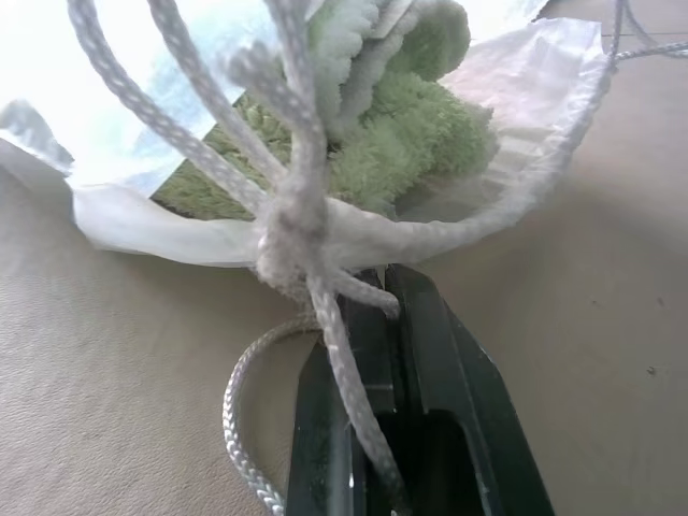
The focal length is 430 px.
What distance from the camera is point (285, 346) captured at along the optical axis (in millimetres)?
100

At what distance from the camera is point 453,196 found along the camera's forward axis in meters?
0.112

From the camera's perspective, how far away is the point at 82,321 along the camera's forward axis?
108 millimetres

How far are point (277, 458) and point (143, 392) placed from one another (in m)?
0.035

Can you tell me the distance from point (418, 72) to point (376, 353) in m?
0.082

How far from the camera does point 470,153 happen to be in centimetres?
10.9

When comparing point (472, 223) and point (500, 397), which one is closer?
point (500, 397)

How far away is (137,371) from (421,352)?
0.229 feet

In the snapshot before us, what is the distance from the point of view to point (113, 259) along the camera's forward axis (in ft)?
0.402

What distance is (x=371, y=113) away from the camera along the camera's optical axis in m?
0.104

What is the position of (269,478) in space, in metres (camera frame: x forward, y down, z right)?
(0.081, 0.042, -0.014)

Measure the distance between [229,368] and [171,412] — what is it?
0.015 m

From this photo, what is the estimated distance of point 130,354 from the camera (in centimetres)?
10.1

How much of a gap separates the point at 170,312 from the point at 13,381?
0.036 metres

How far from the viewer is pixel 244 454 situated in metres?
0.083

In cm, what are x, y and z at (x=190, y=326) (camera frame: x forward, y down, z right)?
(10.6, 1.7, -3.8)

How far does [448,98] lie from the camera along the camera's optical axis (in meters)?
0.108

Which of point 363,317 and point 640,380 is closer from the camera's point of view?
point 363,317

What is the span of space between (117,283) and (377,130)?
8.1cm

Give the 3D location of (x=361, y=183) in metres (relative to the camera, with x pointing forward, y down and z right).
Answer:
(0.098, -0.017, 0.004)
